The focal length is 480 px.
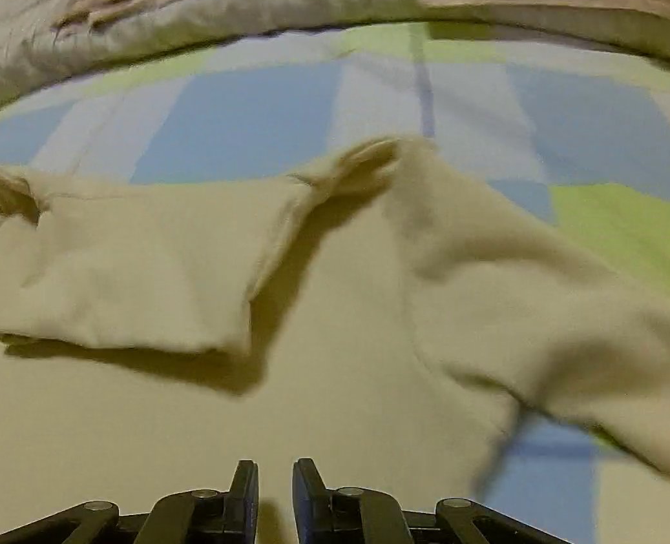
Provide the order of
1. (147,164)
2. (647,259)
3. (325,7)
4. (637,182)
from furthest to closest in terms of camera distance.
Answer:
(325,7)
(147,164)
(637,182)
(647,259)

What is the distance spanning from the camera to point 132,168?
1.088ft

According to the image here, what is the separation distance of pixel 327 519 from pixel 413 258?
15.1cm

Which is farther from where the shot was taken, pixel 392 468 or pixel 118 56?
pixel 118 56

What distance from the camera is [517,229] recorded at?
0.624ft

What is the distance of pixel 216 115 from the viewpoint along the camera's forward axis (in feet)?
1.194

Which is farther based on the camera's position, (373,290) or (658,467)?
(373,290)

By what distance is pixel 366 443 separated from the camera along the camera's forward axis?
0.522 feet

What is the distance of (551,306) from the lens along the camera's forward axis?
17.3 cm

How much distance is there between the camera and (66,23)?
0.491 meters

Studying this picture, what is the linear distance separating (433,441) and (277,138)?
0.235 m

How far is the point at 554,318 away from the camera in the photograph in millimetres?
168

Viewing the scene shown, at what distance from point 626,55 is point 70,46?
24.09 inches

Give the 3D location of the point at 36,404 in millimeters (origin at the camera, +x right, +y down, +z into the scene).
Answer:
(-145, 61, 198)

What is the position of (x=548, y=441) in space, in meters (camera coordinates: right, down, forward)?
(0.082, 0.059, 0.162)

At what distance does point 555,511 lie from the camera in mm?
142

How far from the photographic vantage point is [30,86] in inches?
20.74

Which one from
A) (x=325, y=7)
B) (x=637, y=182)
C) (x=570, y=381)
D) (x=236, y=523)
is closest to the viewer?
(x=236, y=523)

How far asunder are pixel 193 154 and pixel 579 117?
0.276 m

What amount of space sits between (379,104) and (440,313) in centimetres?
20.0

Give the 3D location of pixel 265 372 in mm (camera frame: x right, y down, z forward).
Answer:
(-28, 41, 195)

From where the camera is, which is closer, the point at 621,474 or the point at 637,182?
the point at 621,474

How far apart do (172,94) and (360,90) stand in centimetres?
17.6
